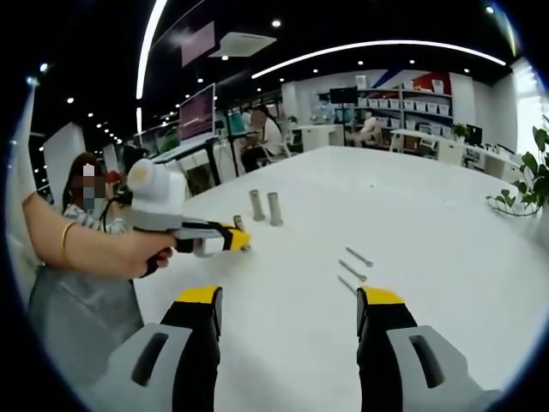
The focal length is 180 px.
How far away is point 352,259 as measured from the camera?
247mm

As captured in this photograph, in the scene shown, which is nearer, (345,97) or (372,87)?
(345,97)

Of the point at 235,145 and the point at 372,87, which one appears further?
the point at 372,87

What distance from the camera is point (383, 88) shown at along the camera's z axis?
3.801m

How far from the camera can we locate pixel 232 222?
39.1 cm

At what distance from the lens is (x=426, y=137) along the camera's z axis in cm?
219.1

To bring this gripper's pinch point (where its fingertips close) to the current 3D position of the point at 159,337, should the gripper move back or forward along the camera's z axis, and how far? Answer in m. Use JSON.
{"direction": "back", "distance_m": 0.062}

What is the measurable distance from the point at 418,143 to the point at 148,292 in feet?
16.844

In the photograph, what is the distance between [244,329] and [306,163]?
2.292 ft

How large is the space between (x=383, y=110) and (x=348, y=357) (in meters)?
5.650

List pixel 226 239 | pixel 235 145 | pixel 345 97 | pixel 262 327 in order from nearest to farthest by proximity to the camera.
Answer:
pixel 262 327, pixel 226 239, pixel 235 145, pixel 345 97

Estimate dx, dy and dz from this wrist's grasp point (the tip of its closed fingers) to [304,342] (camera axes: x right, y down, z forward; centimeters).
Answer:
(1.7, 7.5, 2.3)

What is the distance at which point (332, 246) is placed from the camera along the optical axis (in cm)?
28.0

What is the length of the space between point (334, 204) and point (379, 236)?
0.147 metres

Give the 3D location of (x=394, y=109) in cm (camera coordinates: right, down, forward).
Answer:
(306.0, -276.1, 378.0)

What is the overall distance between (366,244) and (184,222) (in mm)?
279

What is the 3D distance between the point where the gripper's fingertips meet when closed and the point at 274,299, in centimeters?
9.6

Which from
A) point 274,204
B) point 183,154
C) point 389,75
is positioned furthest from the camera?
point 389,75

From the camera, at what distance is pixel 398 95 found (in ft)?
11.649

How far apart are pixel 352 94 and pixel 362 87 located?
1.786 m

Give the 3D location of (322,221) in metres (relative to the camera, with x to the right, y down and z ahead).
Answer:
(0.078, 0.023, 0.351)

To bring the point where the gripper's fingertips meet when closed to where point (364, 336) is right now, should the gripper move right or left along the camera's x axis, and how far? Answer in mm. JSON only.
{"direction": "right", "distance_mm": 52}

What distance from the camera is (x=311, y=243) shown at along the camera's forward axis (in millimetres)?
296

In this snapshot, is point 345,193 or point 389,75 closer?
point 345,193

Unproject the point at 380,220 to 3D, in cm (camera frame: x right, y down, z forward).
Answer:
(19.2, 2.1, 32.3)

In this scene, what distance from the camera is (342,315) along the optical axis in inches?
6.72

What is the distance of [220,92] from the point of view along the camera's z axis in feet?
5.425
